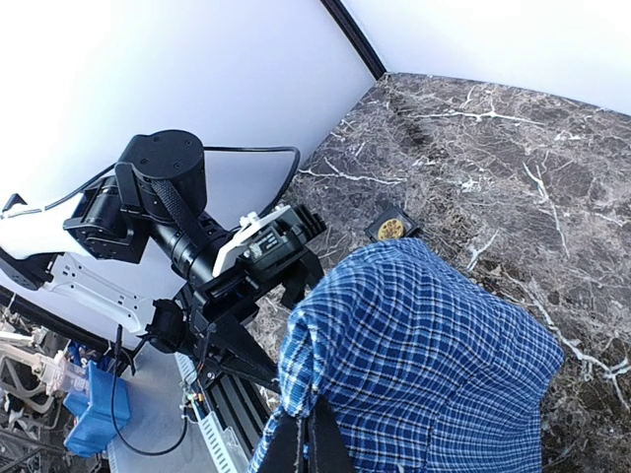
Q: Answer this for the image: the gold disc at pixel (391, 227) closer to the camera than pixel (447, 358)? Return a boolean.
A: false
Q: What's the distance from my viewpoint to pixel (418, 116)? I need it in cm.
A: 61.9 cm
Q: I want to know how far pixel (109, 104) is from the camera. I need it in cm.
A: 54.3 cm
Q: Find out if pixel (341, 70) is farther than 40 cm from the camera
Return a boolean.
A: true
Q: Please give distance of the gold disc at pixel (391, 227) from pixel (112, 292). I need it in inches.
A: 18.0 in
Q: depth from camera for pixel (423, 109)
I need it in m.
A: 0.620 m
